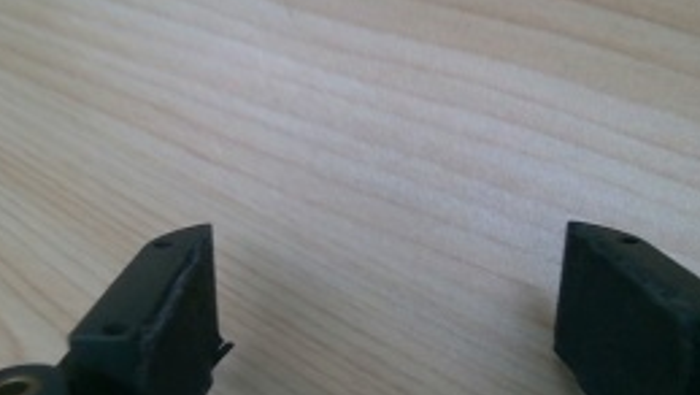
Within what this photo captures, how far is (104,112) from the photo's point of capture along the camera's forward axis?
135 millimetres

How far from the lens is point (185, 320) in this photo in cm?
7.6

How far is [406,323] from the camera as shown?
0.364 ft

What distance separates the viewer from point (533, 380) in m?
0.105

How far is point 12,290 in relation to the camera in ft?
0.389

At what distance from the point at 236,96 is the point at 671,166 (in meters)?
0.094

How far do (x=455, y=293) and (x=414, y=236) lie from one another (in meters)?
0.014

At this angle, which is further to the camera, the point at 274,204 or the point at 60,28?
the point at 60,28

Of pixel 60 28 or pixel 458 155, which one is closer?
pixel 458 155

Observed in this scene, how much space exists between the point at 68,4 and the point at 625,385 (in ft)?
0.493

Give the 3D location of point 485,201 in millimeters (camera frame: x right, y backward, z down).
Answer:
(27, -120, 1)

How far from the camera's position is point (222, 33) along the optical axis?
14.2cm

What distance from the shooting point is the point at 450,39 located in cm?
13.7

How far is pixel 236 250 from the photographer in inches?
4.69

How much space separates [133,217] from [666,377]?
10.1 centimetres

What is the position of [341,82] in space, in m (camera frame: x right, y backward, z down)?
(-0.002, -0.134, -0.026)

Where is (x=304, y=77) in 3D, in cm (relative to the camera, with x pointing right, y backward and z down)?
(-1.1, -13.6, -2.7)

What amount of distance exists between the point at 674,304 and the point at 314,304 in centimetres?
6.5

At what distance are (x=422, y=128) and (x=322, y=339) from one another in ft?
0.163

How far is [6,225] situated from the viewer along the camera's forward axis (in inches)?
4.91
